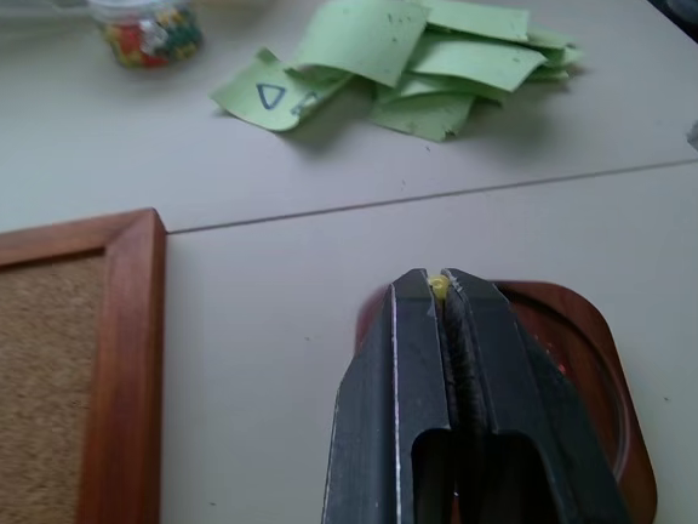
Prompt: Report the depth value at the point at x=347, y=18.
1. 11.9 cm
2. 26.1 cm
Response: 2

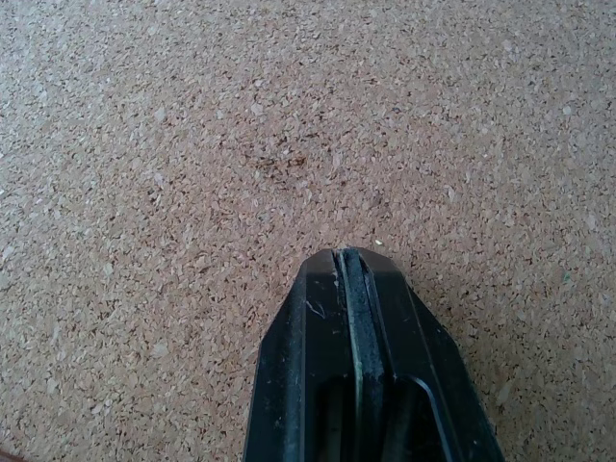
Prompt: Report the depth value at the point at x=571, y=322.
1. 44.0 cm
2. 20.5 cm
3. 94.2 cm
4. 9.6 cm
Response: 4

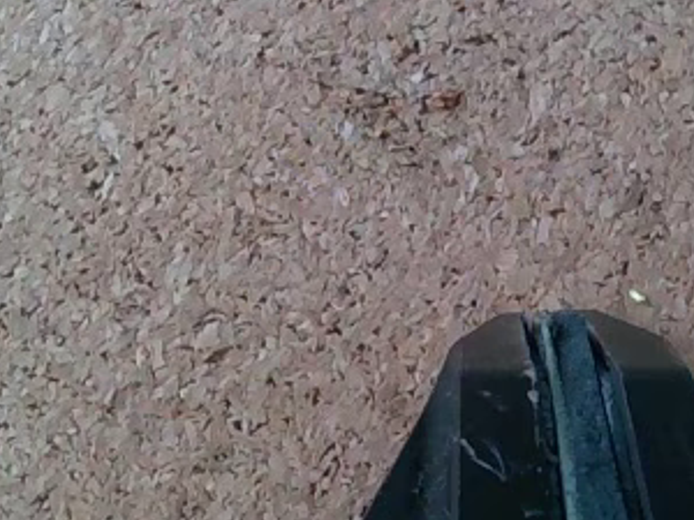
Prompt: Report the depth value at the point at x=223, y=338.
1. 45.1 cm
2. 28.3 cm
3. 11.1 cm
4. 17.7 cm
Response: 3

